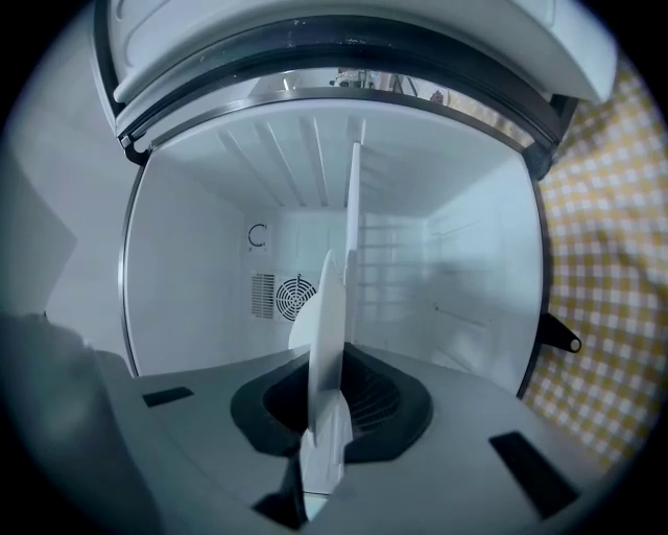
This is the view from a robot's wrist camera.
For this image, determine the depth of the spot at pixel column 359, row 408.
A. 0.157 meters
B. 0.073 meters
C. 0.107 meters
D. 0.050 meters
B
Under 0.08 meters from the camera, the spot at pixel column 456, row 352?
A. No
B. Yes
A
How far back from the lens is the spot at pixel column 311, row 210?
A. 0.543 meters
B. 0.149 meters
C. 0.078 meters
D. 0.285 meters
D
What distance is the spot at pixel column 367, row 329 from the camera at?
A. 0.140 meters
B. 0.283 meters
B
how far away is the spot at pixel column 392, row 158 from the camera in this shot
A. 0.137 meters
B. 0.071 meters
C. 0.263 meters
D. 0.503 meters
A
